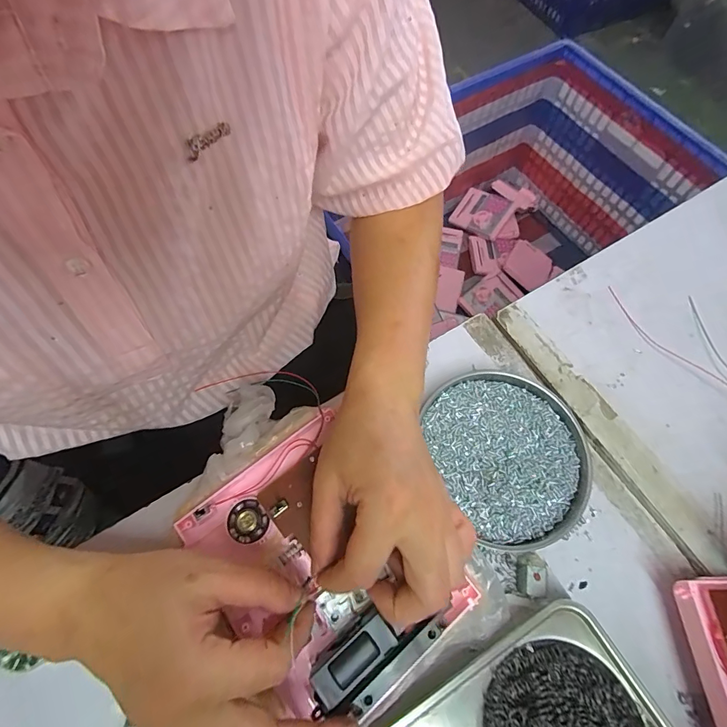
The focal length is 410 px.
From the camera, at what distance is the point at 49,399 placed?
0.771ft

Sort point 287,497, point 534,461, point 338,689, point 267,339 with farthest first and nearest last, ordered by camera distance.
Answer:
point 267,339 → point 534,461 → point 287,497 → point 338,689

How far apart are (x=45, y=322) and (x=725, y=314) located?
1.826 feet

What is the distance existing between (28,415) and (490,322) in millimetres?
359

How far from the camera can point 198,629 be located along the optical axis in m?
0.196

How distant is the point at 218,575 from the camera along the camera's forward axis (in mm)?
217

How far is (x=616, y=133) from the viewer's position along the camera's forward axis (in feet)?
3.304

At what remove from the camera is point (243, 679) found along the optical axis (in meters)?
0.191

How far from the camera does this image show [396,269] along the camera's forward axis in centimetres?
30.7

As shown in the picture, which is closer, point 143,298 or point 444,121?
point 143,298

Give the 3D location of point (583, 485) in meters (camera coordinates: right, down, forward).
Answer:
(0.171, 0.095, 0.316)

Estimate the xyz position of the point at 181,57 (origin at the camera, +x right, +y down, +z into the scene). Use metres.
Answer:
(-0.079, -0.132, 0.176)

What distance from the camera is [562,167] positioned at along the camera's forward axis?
3.839 feet

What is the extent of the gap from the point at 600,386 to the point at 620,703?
0.736 ft

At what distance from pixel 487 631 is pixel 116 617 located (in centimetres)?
21.9

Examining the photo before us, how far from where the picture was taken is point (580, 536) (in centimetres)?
31.9

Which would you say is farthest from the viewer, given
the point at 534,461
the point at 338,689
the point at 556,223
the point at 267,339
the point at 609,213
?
the point at 556,223

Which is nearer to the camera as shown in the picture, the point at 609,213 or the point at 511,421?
the point at 511,421

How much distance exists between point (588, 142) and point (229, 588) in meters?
1.296

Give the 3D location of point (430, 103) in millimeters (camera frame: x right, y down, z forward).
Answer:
(47, -184, 289)

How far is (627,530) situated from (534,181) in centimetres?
122.5

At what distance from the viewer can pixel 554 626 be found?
26.9 cm

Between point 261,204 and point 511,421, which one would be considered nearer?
point 261,204
